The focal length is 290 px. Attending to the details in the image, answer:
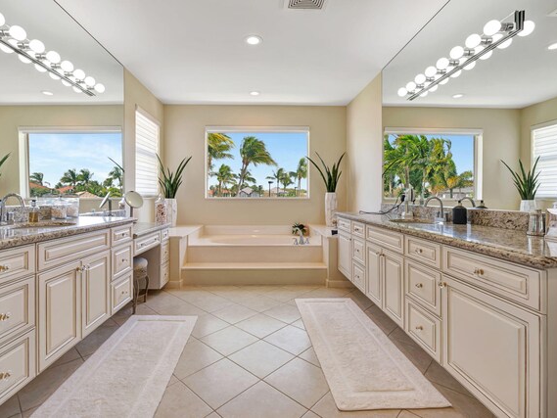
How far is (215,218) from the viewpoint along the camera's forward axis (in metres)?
4.55

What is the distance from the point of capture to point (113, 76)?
288 centimetres

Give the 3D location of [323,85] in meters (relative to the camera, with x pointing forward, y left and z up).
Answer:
(3.78, -0.56, 1.57)

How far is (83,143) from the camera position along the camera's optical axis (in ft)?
7.94

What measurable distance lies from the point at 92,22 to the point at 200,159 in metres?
2.31

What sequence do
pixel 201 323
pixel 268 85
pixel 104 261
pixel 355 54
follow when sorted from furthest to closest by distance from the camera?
pixel 268 85
pixel 355 54
pixel 201 323
pixel 104 261

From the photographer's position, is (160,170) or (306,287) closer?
(306,287)

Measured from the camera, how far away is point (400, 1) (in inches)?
86.9

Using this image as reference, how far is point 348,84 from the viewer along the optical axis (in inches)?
149

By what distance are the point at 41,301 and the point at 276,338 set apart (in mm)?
1492

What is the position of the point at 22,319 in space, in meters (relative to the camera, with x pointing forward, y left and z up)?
(1.29, 1.17, -0.51)

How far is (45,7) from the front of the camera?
207cm

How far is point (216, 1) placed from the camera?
7.00 ft

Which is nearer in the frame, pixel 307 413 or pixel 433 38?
pixel 307 413

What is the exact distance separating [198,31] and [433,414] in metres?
3.09

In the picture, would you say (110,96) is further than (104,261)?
Yes

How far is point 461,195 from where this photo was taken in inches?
88.4

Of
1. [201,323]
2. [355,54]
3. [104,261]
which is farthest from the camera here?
[355,54]

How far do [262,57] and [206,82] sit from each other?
3.13ft

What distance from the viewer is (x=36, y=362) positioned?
1373 millimetres

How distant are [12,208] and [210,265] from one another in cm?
202

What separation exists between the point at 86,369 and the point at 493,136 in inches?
116

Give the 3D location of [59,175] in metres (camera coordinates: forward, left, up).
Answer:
(2.25, 1.74, 0.26)
